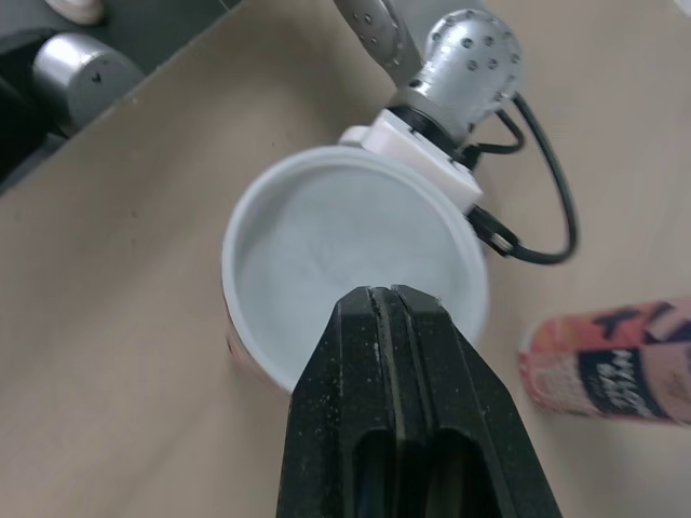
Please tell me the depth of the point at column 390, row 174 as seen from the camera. about 122 millimeters
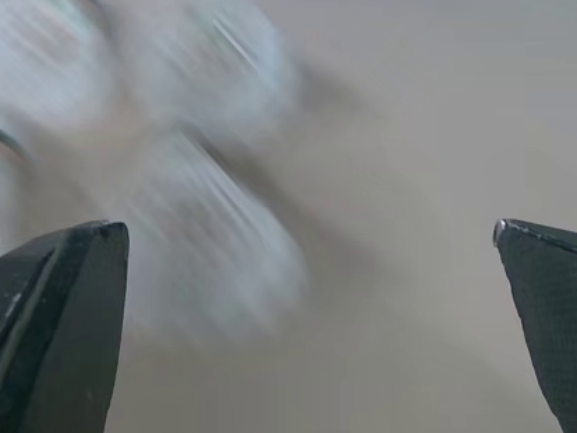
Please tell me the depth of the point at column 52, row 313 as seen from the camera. about 65 millimeters
